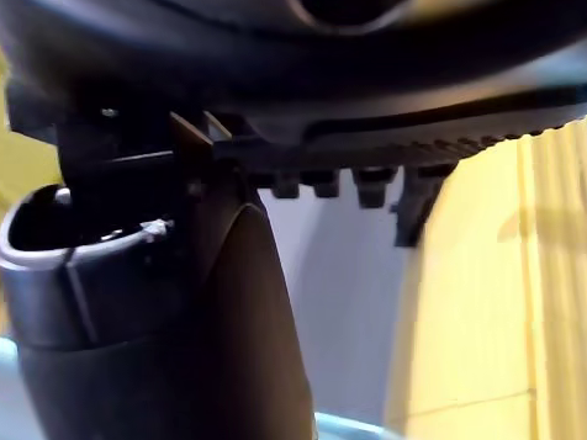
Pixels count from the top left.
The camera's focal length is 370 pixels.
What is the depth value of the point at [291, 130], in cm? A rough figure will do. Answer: Estimated at 6 centimeters.
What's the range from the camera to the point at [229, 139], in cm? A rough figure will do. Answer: Close to 7 centimeters.
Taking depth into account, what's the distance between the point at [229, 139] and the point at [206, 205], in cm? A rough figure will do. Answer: Around 2 centimeters, point to point.
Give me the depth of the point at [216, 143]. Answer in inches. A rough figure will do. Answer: I'd estimate 3 inches.
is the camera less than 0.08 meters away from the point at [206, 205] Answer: yes
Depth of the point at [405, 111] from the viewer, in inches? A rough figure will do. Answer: 2 inches from the camera.
